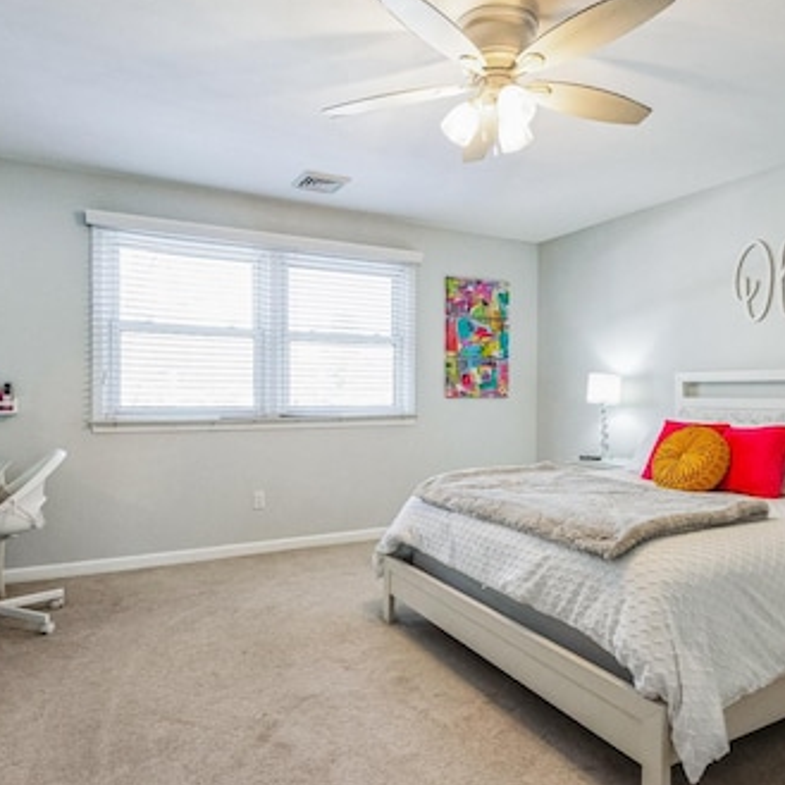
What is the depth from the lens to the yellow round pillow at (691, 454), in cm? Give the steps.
Edge pixels: (652, 458), (730, 458)
Physical size parallel to the image plane ≈ 36.3 cm
Size in pixels = 730 - 652 = 78 px
Focal length ≈ 620 px
Distance = focal length * physical size / size in pixels = 620 * 36.3 / 78 = 288.5 cm
